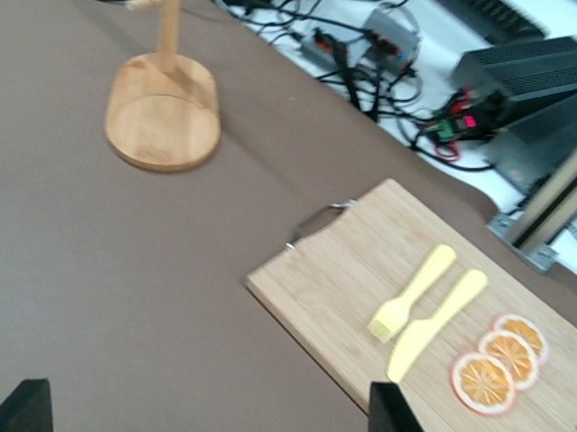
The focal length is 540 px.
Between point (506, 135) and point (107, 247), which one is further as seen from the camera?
point (506, 135)

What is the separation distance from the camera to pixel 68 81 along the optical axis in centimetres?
67.6

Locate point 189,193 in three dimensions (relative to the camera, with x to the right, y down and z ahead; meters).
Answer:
(-0.112, -0.025, 0.603)

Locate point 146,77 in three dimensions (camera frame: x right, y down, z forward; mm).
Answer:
(-188, -184, 698)

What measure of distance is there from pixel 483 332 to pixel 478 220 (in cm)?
16.7

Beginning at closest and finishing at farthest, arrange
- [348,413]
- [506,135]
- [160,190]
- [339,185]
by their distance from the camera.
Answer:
[348,413] → [160,190] → [339,185] → [506,135]

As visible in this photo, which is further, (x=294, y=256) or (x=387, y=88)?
(x=387, y=88)

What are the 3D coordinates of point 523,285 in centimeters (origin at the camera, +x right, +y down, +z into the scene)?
(26.0, 7.7, 62.2)

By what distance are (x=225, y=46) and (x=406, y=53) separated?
27.4 cm

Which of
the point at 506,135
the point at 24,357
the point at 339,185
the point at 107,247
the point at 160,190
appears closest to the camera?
the point at 24,357

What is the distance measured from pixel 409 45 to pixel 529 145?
0.779ft

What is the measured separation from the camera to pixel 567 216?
0.59 m

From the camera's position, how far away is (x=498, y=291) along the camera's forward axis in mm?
590

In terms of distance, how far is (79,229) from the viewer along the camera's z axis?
539mm

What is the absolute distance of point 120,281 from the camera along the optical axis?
51.4cm

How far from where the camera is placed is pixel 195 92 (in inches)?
27.55

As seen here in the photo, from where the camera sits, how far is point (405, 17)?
98.5 cm

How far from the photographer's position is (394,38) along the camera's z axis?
836mm

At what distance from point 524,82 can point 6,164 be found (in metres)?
0.71

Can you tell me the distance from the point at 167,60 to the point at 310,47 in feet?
0.78

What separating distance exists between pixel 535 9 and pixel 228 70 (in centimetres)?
70.8

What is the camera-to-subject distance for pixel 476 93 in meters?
0.83

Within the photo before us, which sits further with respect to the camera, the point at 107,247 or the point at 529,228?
the point at 529,228
